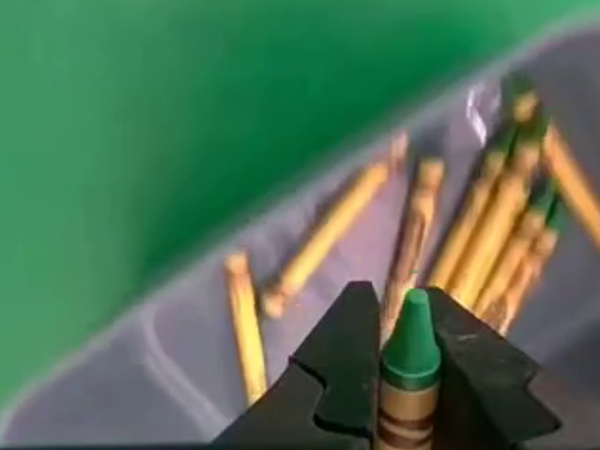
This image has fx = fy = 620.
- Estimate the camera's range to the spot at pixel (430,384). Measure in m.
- 0.082 m
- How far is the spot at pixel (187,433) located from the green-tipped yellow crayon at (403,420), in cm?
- 18.6 cm
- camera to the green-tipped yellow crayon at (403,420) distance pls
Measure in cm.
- 8.4 cm
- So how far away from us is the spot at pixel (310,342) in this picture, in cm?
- 8.4 cm
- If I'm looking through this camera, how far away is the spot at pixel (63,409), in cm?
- 24.4 cm
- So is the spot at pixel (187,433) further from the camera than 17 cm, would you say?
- Yep
